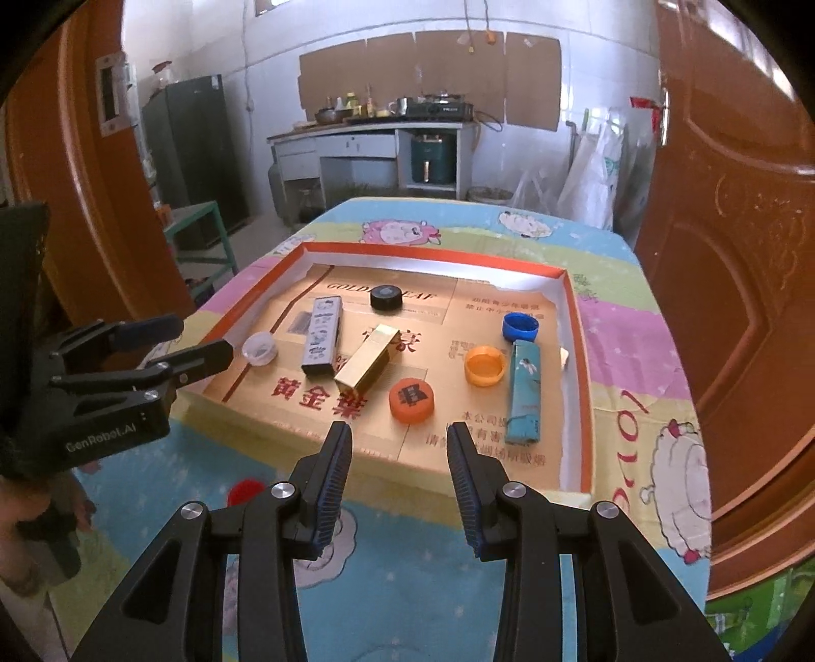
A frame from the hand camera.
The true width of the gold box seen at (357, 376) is 0.9 inches.
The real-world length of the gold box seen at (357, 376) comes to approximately 2.5 inches.
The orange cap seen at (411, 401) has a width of 1.1 inches.
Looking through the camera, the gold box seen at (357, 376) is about 8.3 inches away.
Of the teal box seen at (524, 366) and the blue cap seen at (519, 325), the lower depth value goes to the teal box.
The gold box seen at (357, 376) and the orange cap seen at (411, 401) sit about 1.6 inches from each other.
